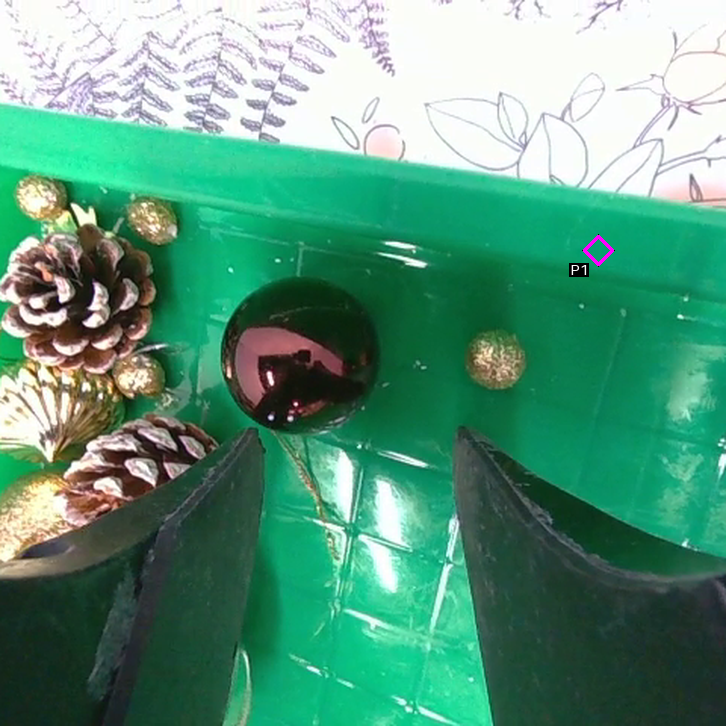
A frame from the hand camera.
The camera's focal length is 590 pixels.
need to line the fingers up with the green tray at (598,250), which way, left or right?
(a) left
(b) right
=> (b)
